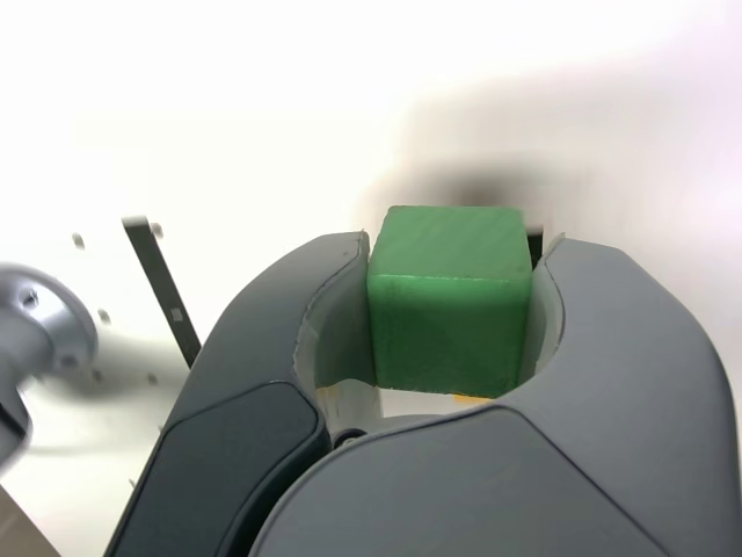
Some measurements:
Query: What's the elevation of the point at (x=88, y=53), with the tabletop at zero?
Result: 0 millimetres
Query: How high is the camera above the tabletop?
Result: 281 millimetres
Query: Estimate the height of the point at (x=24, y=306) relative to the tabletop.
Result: 18 millimetres
